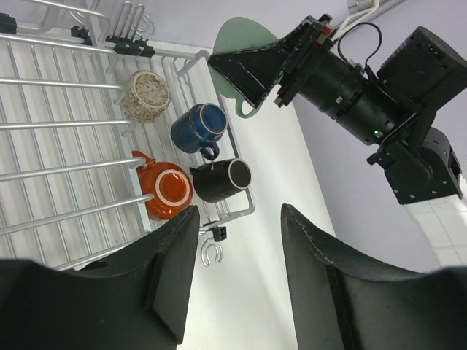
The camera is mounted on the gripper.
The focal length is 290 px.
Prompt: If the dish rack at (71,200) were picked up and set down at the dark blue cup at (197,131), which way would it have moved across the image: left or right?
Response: right

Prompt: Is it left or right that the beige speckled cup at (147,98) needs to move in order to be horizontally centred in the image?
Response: right

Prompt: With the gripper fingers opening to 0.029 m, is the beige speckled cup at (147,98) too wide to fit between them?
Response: yes

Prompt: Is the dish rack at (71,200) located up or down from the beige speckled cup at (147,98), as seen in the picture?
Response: down

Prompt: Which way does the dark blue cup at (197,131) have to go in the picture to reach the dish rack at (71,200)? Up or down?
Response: down

